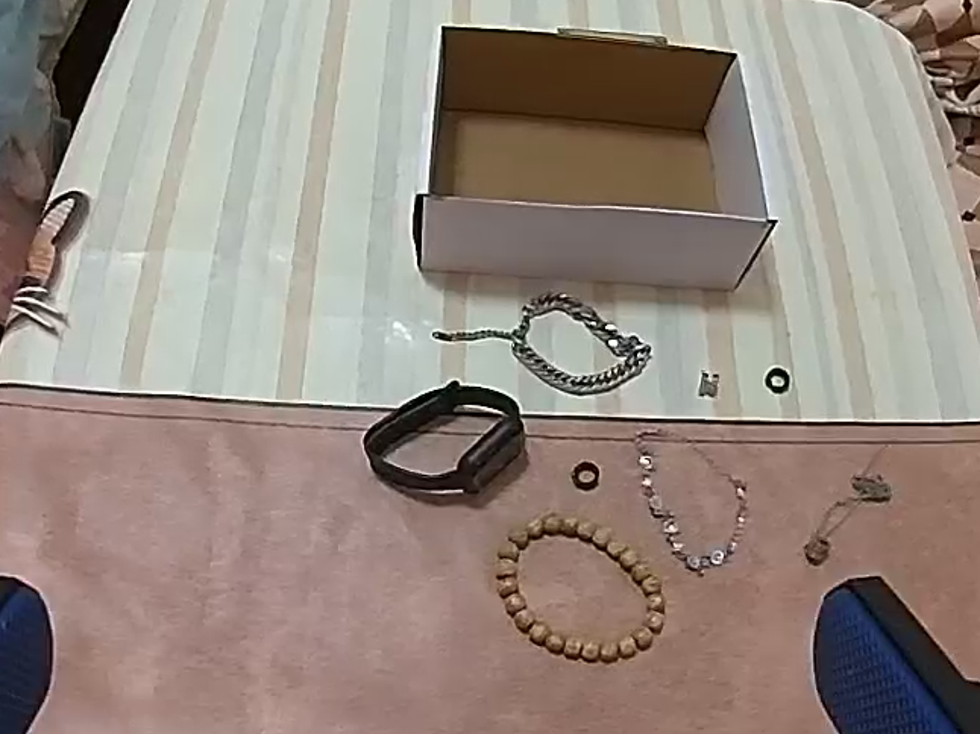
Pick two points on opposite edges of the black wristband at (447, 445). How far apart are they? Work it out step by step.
Real span ≈ 5.5 cm
Opposite edges: (427, 393), (467, 495)
Span in pixels = √((467 − 427)² + (495 − 393)²) = 110 px
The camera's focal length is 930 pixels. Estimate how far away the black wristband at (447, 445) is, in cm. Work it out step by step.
Depth = focal length × real span ÷ span in pixels = 930 × 5.5 ÷ 110 = 46.5 cm
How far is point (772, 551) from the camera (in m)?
0.434
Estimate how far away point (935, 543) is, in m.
0.434
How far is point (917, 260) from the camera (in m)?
0.522
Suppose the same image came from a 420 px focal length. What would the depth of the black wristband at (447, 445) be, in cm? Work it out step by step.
Depth = focal length × real span ÷ span in pixels = 420 × 5.5 ÷ 110 = 21.0 cm
